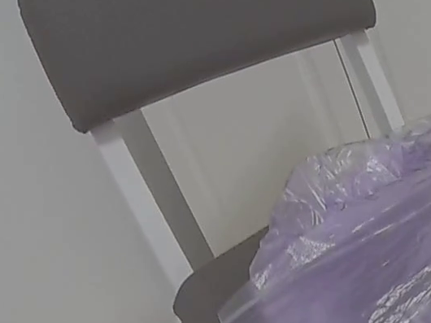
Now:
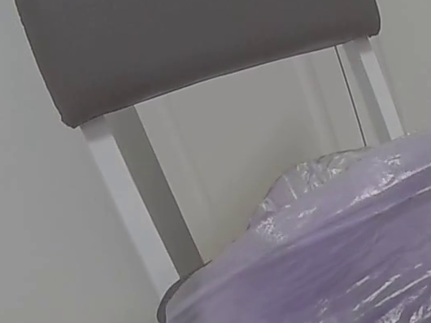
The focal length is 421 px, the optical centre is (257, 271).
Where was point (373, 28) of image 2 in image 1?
[369, 22]
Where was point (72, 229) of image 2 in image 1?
[84, 229]
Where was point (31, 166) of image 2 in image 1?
[41, 169]
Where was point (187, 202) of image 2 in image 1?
[195, 197]
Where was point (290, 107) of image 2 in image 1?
[292, 100]
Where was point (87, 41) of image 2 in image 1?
[94, 50]
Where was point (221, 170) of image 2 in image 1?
[227, 165]
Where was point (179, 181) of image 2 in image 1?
[186, 177]
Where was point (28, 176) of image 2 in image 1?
[38, 179]
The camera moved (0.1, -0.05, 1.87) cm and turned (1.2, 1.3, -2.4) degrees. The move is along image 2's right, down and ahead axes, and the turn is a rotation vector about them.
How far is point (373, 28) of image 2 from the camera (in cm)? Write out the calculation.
Match in image 1: (369, 22)
Lens distortion: too large to triangulate
Depth ≈ 45.8 cm
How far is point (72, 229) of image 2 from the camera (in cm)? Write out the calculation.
Match in image 1: (84, 229)
Lens distortion: too large to triangulate
Depth ≈ 84.8 cm
